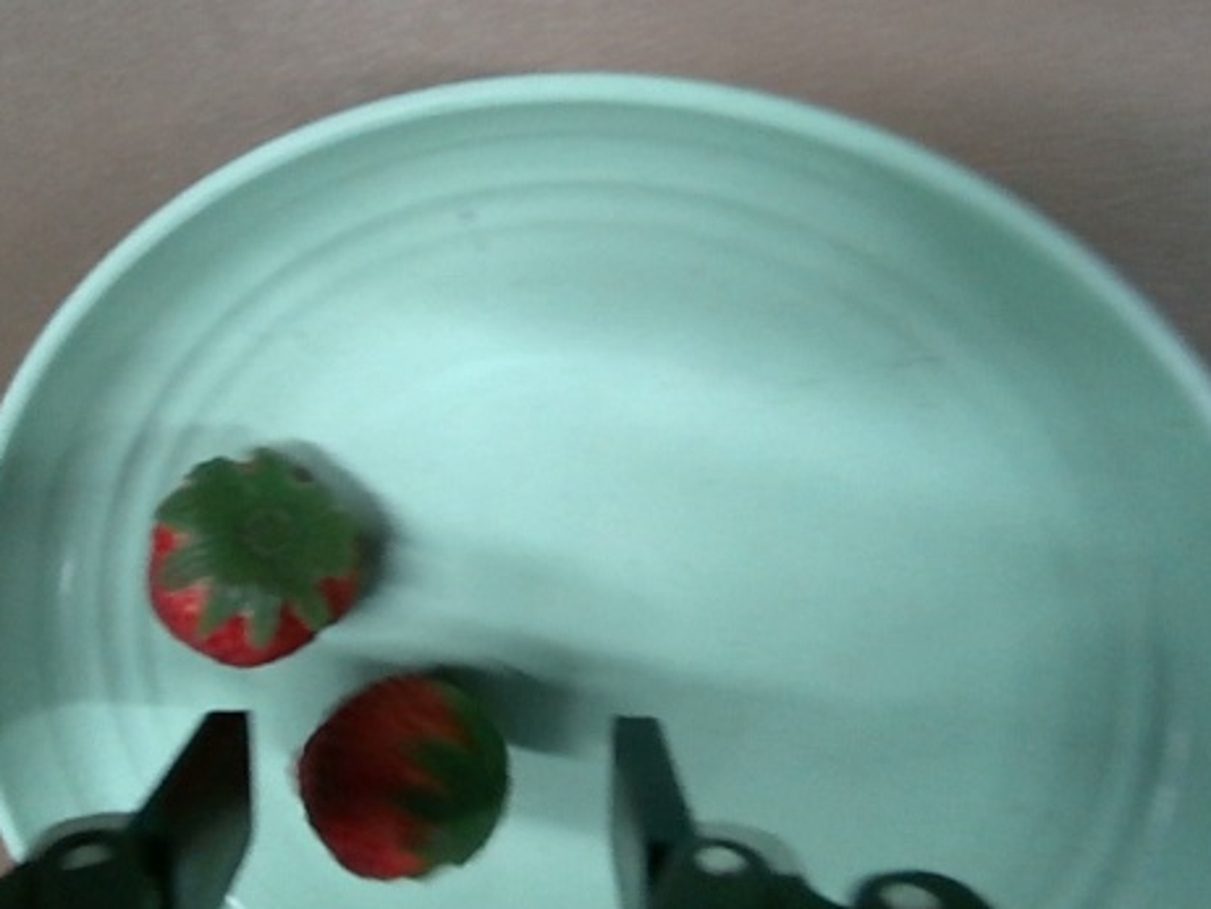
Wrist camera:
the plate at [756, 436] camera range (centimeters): 15.3
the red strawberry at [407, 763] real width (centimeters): 3.1
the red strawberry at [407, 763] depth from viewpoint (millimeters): 156
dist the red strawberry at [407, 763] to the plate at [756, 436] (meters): 0.073
